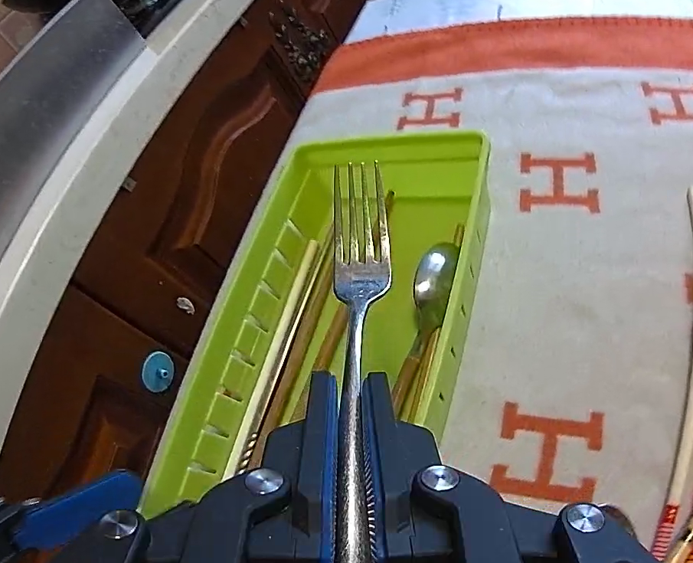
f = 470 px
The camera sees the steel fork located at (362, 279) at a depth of 6.6 inches.
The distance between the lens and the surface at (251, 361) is 9.6 inches.
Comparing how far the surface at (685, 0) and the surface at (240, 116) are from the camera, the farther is the surface at (240, 116).
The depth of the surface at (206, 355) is 8.6 inches.
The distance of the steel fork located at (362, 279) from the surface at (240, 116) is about 14.8 inches.
